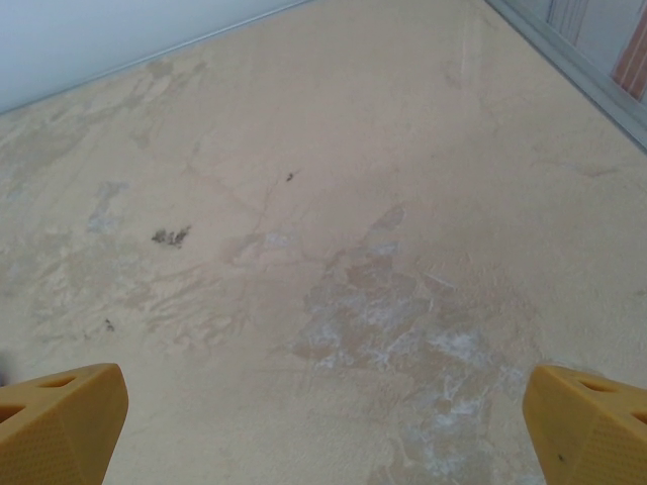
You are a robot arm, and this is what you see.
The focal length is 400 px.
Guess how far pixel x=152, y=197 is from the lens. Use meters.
0.328 m
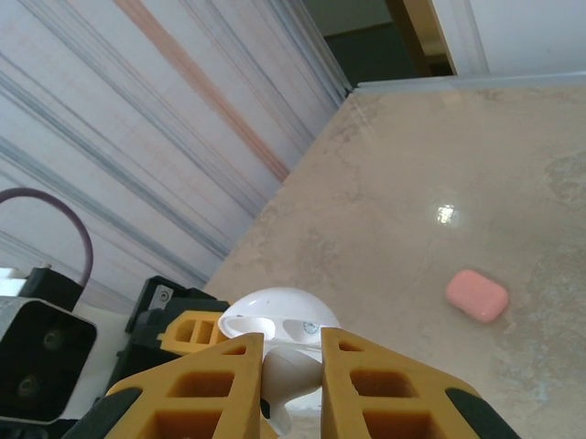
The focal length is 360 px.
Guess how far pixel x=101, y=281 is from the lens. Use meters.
0.658 m
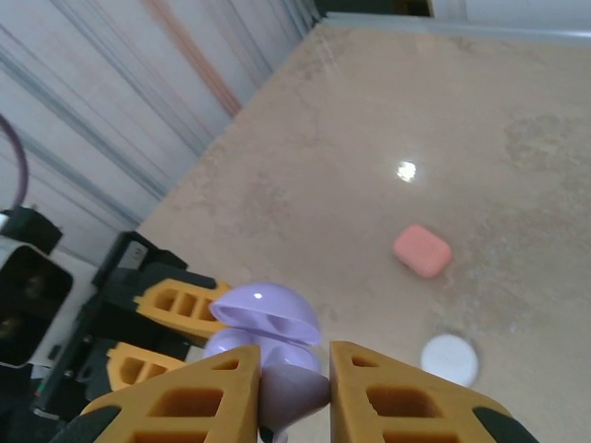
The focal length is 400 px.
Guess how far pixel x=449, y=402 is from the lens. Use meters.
0.066 m
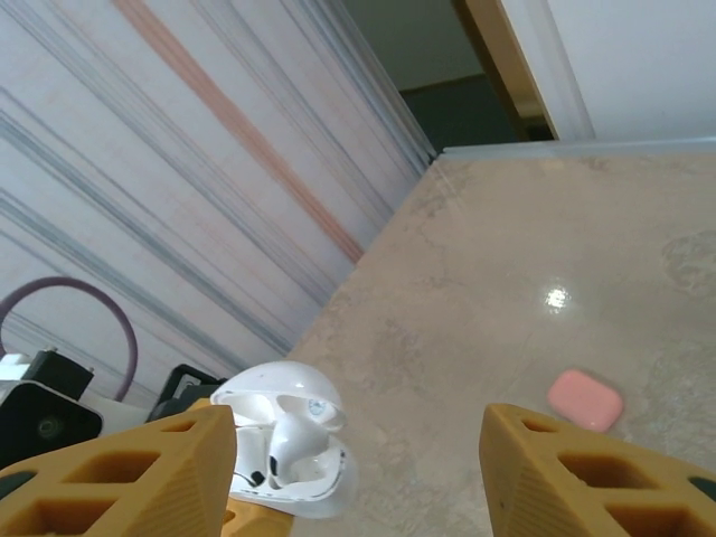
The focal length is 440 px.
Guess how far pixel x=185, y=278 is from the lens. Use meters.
0.694 m
